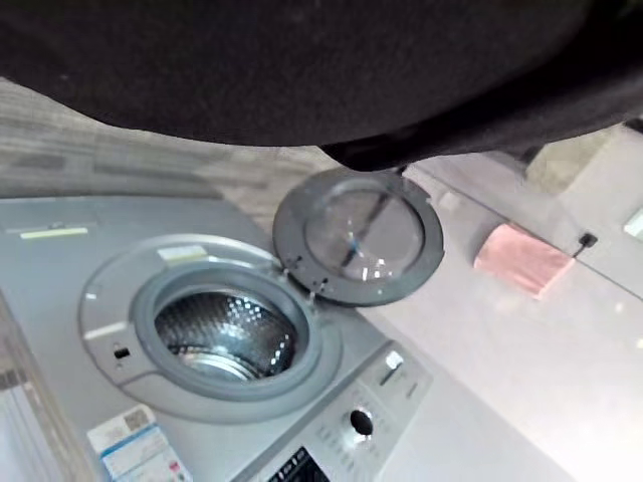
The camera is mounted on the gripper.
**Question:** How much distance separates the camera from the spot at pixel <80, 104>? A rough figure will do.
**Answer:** 8 centimetres.

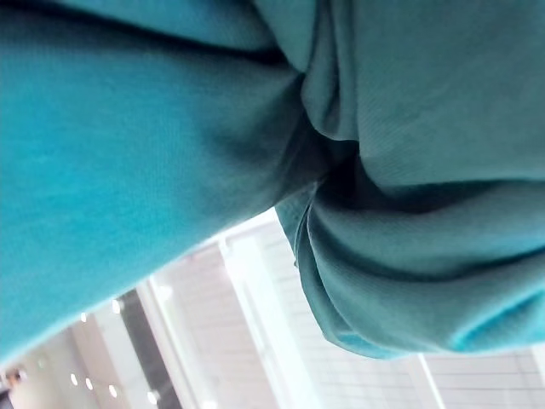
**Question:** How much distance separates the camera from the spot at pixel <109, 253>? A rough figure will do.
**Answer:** 7 centimetres.

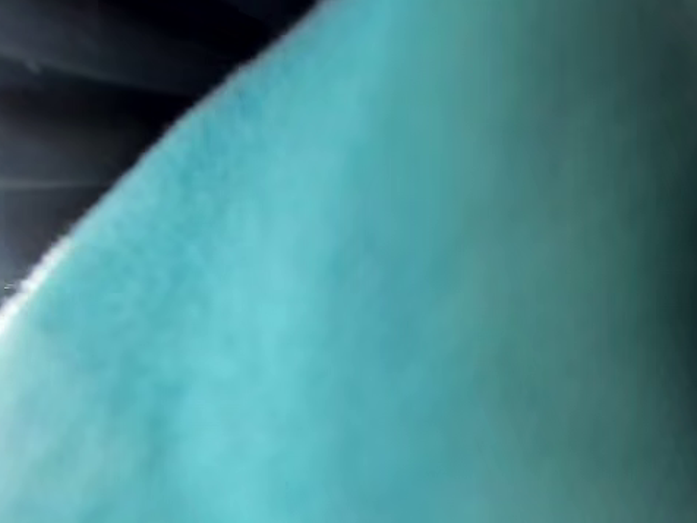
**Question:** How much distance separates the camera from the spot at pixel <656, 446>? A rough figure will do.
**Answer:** 9 centimetres.

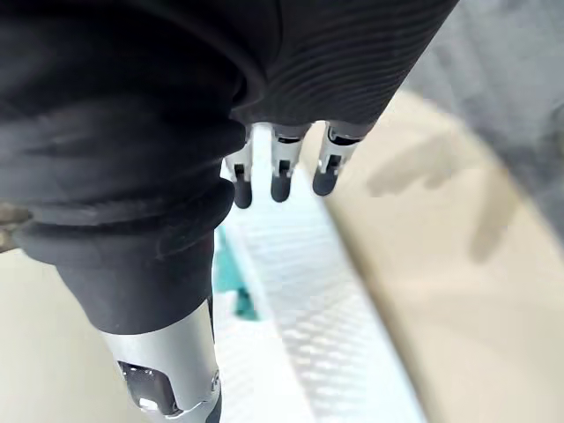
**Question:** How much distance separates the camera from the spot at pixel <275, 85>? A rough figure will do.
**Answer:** 7 centimetres.

